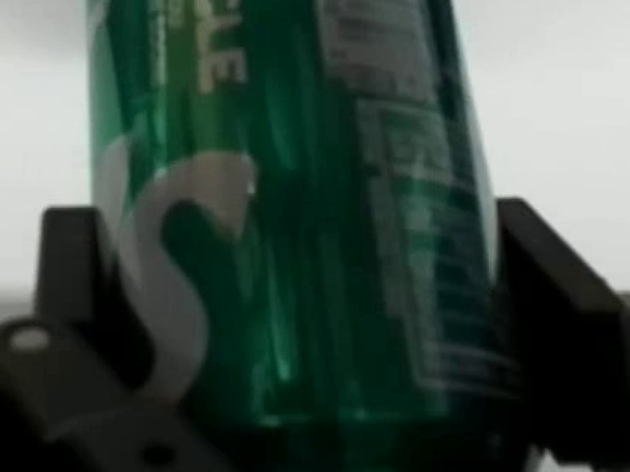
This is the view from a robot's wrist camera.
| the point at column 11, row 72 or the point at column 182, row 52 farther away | point at column 11, row 72 |
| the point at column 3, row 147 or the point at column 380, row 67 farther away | point at column 3, row 147 |
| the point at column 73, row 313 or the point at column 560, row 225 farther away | point at column 560, row 225 |
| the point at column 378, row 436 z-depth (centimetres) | 12.9 |
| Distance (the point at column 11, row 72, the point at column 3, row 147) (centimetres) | 4.7 |
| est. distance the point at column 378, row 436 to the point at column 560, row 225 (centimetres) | 32.3 |
